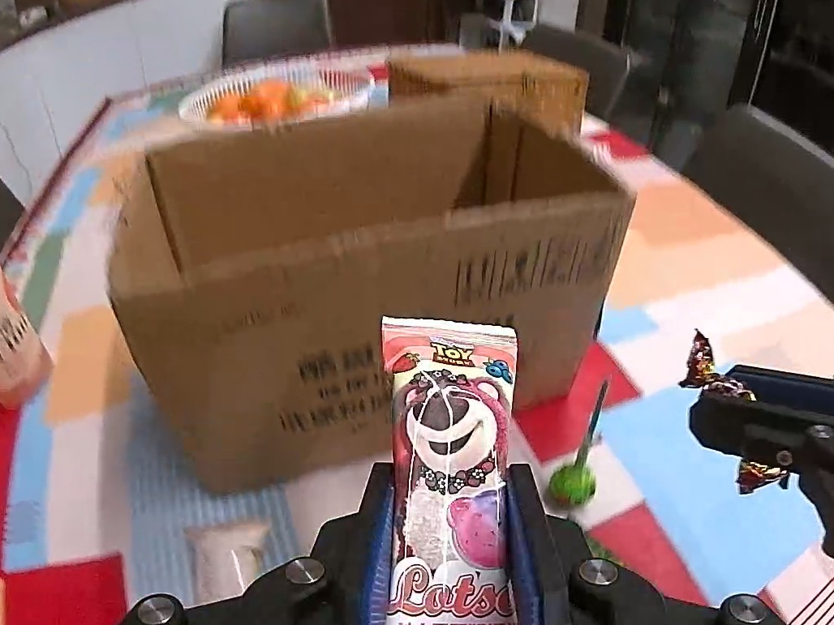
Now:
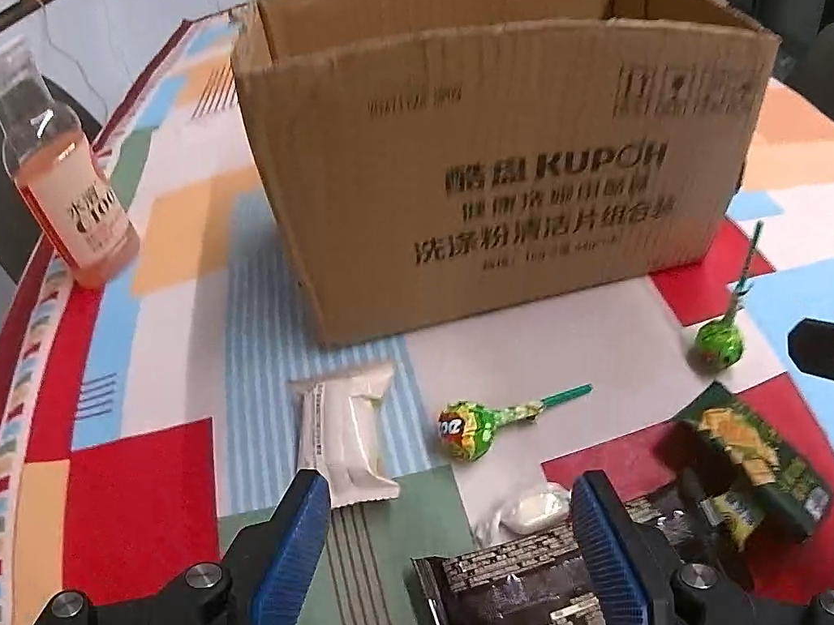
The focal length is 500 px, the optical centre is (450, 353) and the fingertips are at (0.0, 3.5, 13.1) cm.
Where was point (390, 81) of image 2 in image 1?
[239, 303]
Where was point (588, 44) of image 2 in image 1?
[424, 250]
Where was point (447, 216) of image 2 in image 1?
[305, 396]
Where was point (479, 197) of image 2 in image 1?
[333, 381]
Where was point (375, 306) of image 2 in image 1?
[249, 466]
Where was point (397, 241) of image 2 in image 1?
[263, 419]
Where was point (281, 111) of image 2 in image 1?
[146, 324]
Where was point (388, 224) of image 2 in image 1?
[252, 407]
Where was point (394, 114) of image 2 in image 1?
[246, 327]
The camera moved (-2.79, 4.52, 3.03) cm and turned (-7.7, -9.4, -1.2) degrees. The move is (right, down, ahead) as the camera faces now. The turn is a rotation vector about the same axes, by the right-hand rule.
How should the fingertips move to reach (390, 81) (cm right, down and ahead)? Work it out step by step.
Match in image 1: (239, 303)
Lens distortion: too large to triangulate
Estimated depth: about 14.5 cm
Right of the camera: about -1.9 cm
Down from the camera: about -8.9 cm
Offset = (right, down, depth) - fingertips = (-1.9, -8.9, 14.5) - (0.0, 3.5, 13.1) = (-1.9, -12.4, 1.4) cm
Would closing now pinch that exact spot? no
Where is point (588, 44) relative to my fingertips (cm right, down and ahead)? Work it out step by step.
Match in image 1: (424, 250)
Lens distortion: too large to triangulate
Estimated depth: about 14.8 cm
Right of the camera: about 4.9 cm
Down from the camera: about -11.0 cm
Offset = (right, down, depth) - fingertips = (4.9, -11.0, 14.8) - (0.0, 3.5, 13.1) = (4.9, -14.5, 1.7) cm
Would closing now pinch that exact spot? no
